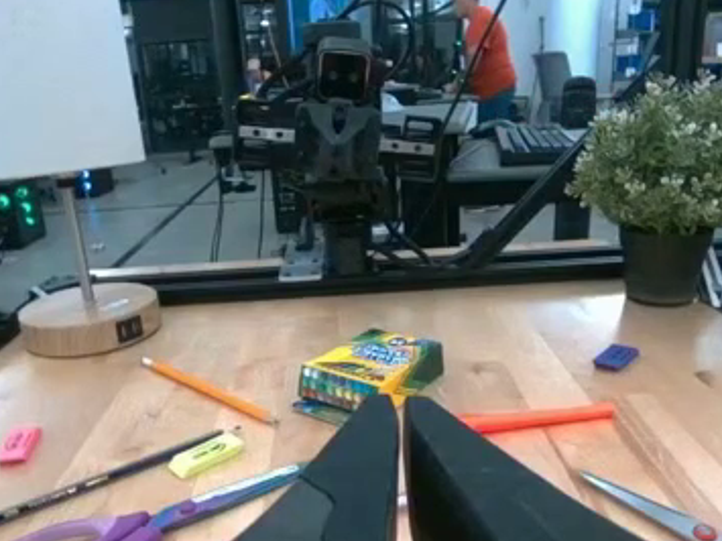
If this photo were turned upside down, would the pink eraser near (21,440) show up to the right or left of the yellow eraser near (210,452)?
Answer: right
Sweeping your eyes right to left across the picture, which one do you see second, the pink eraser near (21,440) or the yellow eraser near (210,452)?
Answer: the pink eraser
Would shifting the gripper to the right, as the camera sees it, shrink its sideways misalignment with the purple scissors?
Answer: no
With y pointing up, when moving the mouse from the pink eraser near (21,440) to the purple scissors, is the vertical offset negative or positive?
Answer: negative
